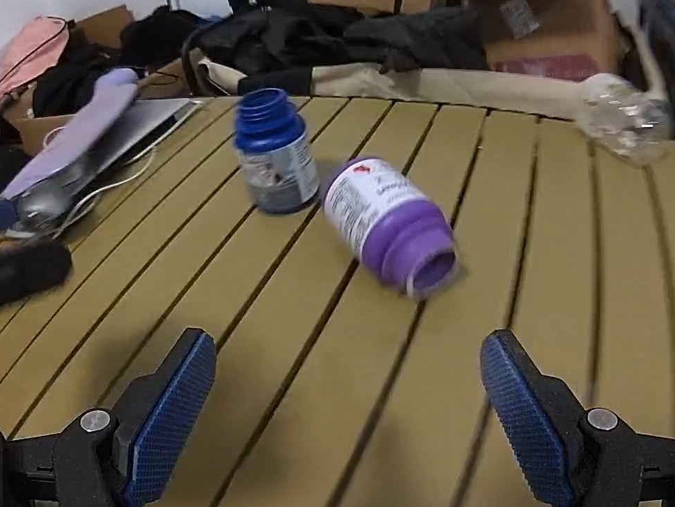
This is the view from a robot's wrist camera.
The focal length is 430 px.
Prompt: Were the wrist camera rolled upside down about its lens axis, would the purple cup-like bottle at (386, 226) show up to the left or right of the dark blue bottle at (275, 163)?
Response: left

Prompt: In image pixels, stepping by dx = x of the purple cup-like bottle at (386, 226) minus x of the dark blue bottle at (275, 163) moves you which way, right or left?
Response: right

